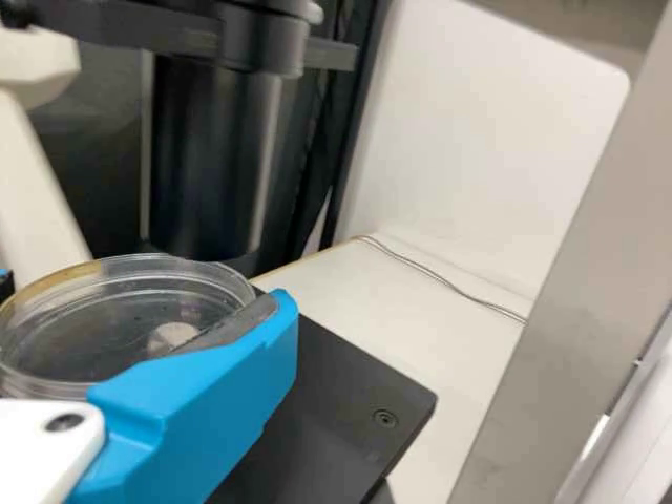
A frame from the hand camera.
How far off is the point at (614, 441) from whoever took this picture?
17.3cm
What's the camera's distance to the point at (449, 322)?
74.0cm
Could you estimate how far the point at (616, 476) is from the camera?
16.9cm
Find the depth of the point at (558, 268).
11.9cm
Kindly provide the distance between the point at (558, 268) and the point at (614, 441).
9.6cm
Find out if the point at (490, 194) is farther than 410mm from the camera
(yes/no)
yes
